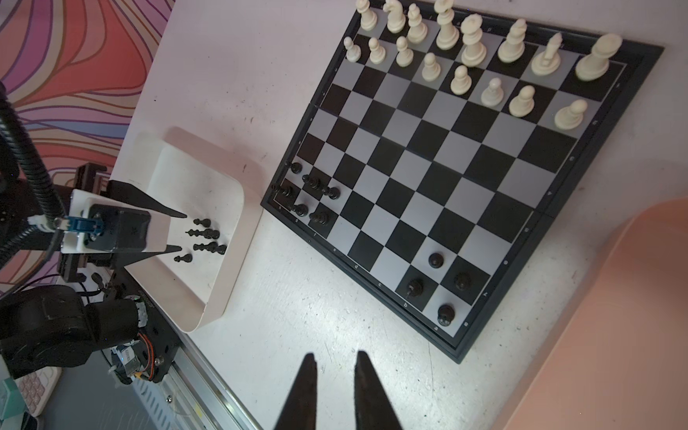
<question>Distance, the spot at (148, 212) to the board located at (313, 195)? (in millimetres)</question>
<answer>Around 148 mm</answer>
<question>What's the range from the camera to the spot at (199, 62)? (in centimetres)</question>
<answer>Around 42.8 cm</answer>
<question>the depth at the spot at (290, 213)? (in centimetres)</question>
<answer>Around 29.3 cm</answer>
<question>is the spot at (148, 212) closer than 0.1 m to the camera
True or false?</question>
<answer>False</answer>
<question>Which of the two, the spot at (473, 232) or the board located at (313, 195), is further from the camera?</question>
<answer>The board located at (313, 195)</answer>
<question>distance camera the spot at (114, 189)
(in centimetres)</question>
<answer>Around 24.8 cm</answer>
